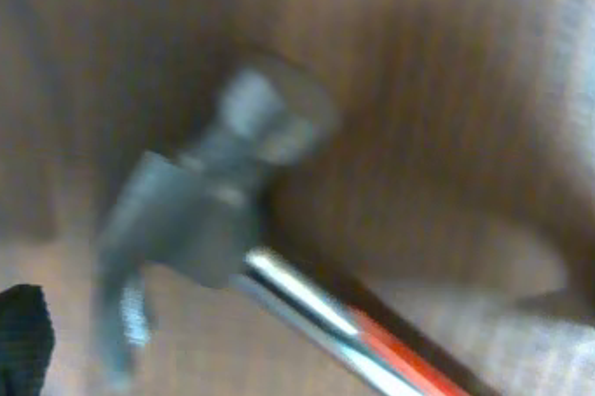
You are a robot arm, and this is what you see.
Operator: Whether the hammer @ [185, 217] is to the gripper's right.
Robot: No
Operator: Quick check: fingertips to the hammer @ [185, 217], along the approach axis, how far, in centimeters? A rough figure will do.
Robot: 1
